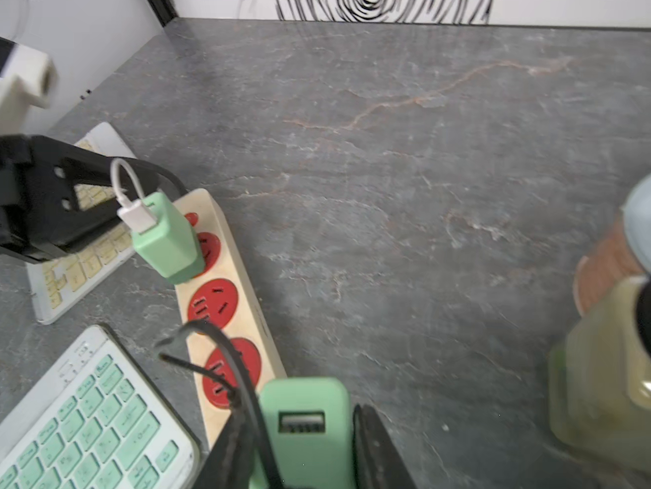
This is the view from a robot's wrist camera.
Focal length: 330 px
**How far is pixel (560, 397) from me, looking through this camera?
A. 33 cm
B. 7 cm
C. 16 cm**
C.

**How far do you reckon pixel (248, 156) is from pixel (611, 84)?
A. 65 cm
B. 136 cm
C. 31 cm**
C.

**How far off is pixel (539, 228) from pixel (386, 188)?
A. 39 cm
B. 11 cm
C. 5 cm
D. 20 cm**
B.

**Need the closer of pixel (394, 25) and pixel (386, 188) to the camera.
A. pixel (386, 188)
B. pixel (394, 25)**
A.

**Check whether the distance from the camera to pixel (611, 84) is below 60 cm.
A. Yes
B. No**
A.

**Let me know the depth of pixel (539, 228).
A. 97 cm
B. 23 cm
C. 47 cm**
B.

